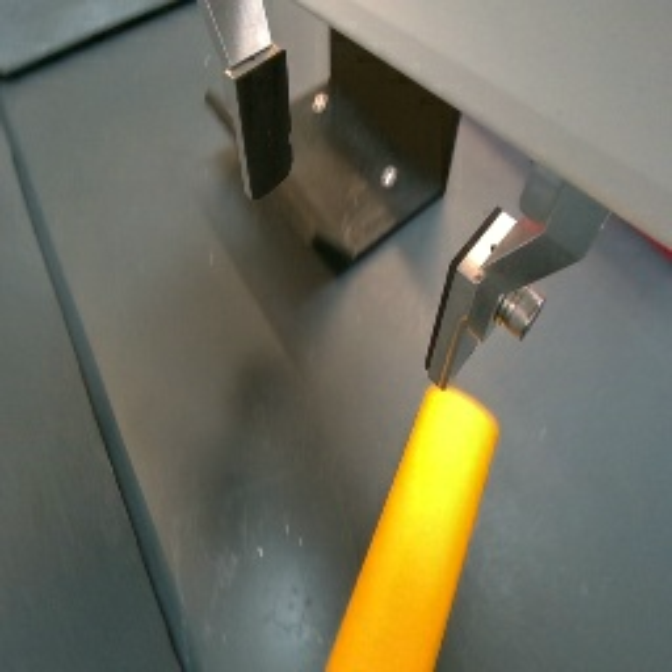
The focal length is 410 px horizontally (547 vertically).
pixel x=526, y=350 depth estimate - 0.219 meters
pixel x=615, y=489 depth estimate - 0.186 meters
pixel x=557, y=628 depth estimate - 0.163 meters
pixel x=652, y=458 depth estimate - 0.191 meters
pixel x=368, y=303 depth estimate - 0.235 meters
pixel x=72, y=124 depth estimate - 0.317 meters
